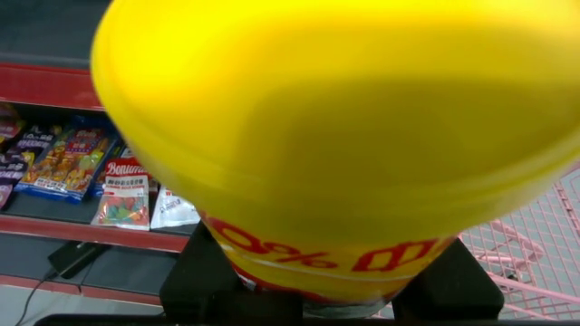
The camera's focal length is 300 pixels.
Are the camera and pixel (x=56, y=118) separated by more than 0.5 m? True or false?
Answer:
True
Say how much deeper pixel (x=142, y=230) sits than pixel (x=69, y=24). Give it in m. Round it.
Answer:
Depth difference is 0.28 m.
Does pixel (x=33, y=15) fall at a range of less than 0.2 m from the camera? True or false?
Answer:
False
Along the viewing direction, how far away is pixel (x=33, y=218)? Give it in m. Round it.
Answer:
It's about 0.65 m away.
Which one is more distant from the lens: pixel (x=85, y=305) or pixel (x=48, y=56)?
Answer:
Pixel (x=85, y=305), I'd say.
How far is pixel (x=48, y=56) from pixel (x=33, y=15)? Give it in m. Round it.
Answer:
I'd say 0.12 m.
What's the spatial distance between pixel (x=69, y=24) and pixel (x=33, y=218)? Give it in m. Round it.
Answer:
0.51 m or so.
